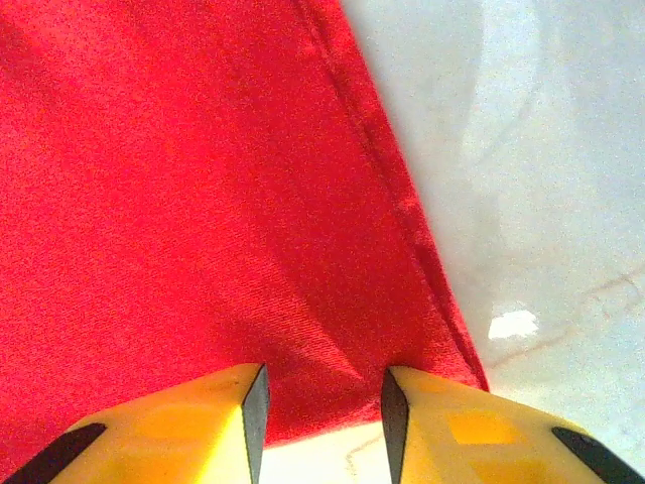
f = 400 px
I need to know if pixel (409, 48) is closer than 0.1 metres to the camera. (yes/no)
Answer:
Yes.
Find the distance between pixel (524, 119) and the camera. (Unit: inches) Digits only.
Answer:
2.8
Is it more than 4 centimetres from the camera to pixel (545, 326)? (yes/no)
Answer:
Yes.
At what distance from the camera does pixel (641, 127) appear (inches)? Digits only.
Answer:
2.7
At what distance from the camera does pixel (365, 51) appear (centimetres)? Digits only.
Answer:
7.0
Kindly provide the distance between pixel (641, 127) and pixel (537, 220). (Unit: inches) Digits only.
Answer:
0.9
